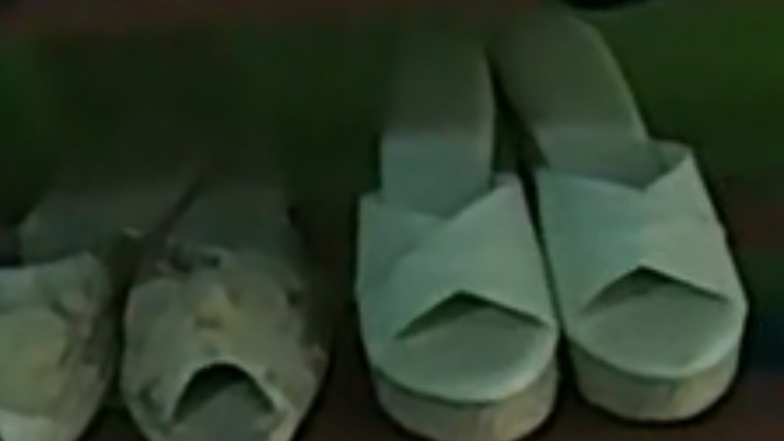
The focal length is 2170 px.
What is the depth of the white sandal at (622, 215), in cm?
98.2
